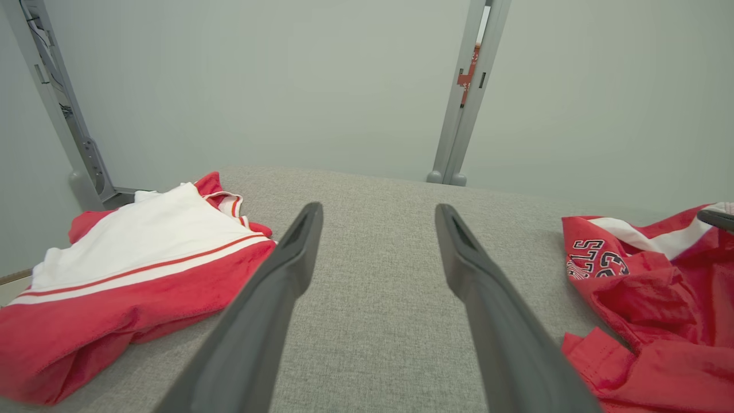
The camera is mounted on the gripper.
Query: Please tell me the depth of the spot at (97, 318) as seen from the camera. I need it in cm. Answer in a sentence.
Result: The camera sees the spot at (97, 318) at a depth of 15.1 cm.
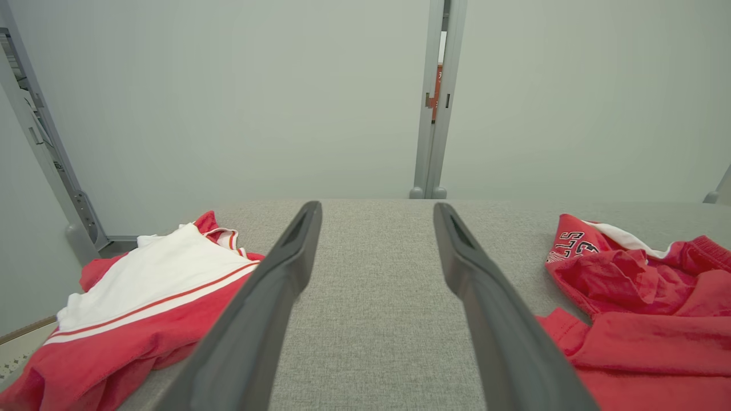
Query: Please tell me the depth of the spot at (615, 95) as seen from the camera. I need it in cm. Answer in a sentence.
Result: The camera sees the spot at (615, 95) at a depth of 69.8 cm.
